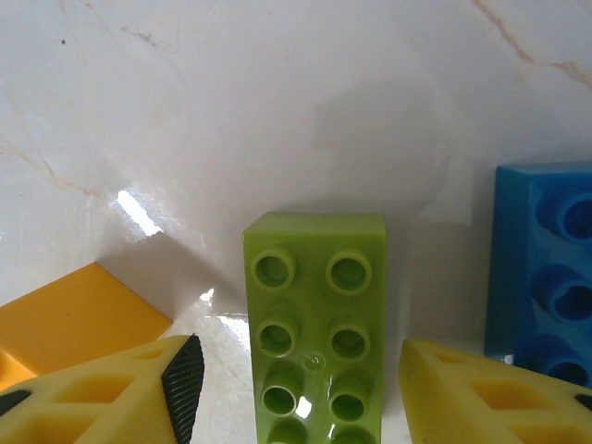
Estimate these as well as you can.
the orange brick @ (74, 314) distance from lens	0.094 m
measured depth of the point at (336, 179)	0.093 m
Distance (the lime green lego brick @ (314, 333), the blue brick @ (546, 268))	0.049 m
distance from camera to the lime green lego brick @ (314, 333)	0.082 m
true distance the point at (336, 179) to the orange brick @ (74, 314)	0.076 m
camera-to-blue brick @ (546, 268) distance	0.071 m
